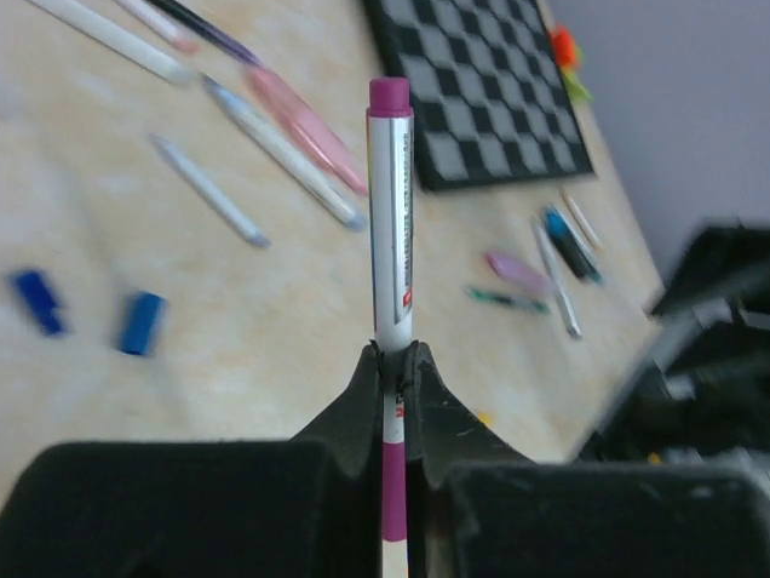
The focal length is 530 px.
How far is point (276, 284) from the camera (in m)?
0.336
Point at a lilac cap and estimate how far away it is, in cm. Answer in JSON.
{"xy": [389, 87], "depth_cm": 11.5}
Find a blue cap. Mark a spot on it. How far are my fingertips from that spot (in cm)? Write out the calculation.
Where the fingertips would meet: at (399, 355), depth ≈ 14.9 cm
Blue cap: at (147, 302), depth ≈ 26.8 cm
Ahead = object depth - fingertip depth = 26.8 - 14.9 = 11.9 cm
Right of the fingertips ≈ -13.0 cm
Down from the fingertips ≈ -1.2 cm
Straight-line distance = sqrt(ahead^2 + right^2 + down^2) = sqrt(11.9^2 + (-13.0)^2 + (-1.2)^2) = 17.7 cm
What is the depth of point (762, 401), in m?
0.483
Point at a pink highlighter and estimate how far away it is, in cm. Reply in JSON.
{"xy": [314, 138], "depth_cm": 37.1}
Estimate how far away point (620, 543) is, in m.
0.031
